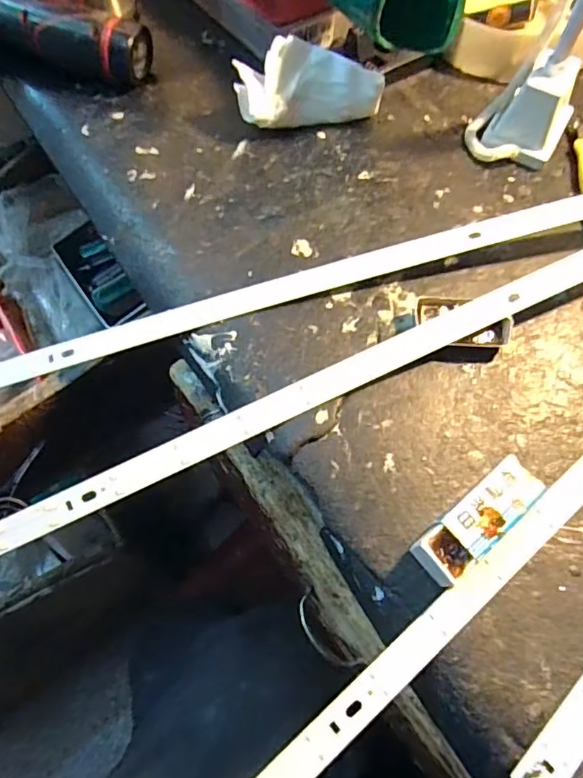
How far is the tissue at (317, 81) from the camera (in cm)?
34.7
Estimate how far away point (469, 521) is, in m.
0.220
